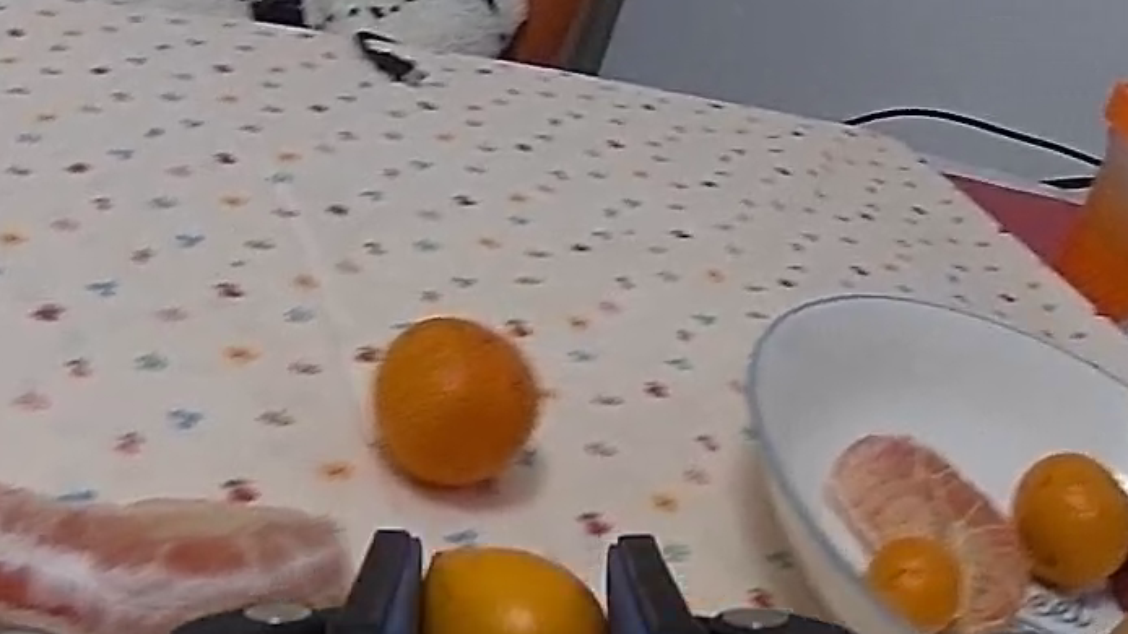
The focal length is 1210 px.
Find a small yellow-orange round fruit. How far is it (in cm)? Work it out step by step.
Location: (455, 397)
Edge pixels: (455, 319), (455, 486)
Size in pixels = 486 - 319 = 167 px
Real size ≈ 4.0 cm
Distance = focal length × real size / size in pixels = 1210 × 4.0 / 167 = 29.0 cm
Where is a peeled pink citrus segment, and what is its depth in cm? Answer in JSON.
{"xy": [889, 485], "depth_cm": 31.6}
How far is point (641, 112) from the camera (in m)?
0.60
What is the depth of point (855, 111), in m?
1.44
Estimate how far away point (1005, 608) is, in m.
0.28
